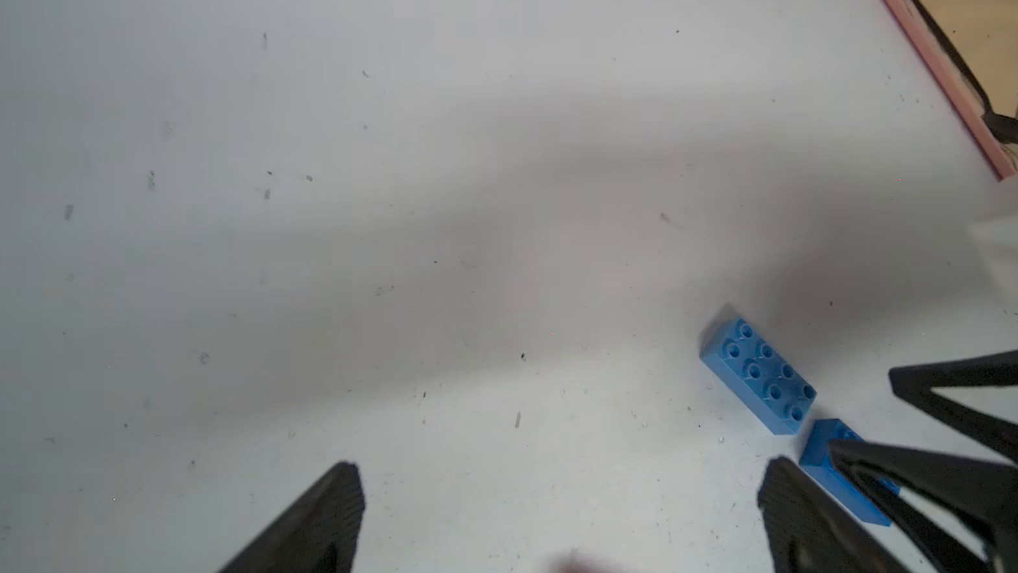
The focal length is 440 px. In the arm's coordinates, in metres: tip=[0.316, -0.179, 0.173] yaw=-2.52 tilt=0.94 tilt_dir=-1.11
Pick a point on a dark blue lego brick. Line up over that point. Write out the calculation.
Dark blue lego brick: at (773, 390)
Where the gripper would land: (495, 467)
Error right in the picture: about 0.160 m
Error up in the picture: about 0.038 m
Picture right, in the arm's axes = (cos(yaw), sin(yaw)) = (cos(-2.52), sin(-2.52)) = (-0.813, -0.582)
Picture up, in the arm's axes = (-sin(yaw), cos(yaw)) = (0.582, -0.813)
Move = error right * picture right + error up * picture up = 0.160 * (-0.813, -0.582) + 0.038 * (0.582, -0.813) = (-0.108, -0.124) m
New position = tip + move = (0.316, -0.179) + (-0.108, -0.124) = (0.208, -0.303) m
Distance to move = sqrt((-0.108)^2 + (-0.124)^2) = 0.164 m
Already lined up (within 0.02 m)? 0.164 >= 0.02, so no
